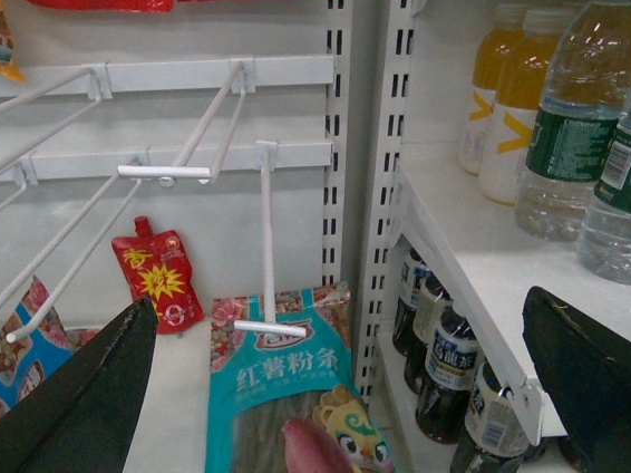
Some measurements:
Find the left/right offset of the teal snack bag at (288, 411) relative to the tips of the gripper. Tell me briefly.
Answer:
About 1.8cm left.
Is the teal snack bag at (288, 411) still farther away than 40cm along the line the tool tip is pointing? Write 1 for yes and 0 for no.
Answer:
0
